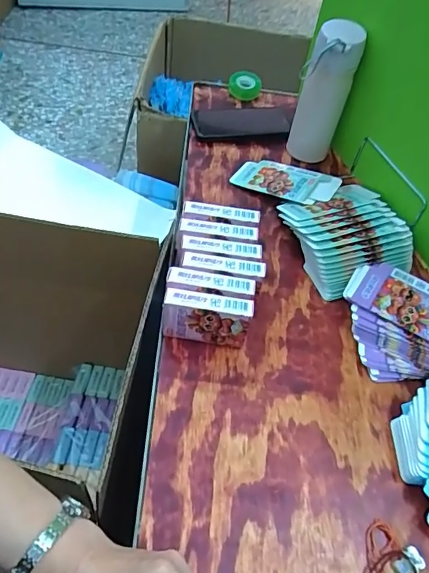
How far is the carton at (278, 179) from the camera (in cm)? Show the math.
Edges: (237, 170), (334, 194)
Real span ≈ 14.9 cm
Span in the image = √((334 − 237)² + (194 − 170)²) = 100 px
Focal length ≈ 460 px
Distance = focal length × real span ÷ span in the image = 460 × 14.9 ÷ 100 = 68.5 cm
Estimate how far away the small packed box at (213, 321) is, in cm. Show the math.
Edges: (162, 309), (248, 324)
Real span ≈ 9.5 cm
Span in the image = √((248 − 162)² + (324 − 309)²) = 87 px
Distance = focal length × real span ÷ span in the image = 460 × 9.5 ÷ 87 = 50.2 cm
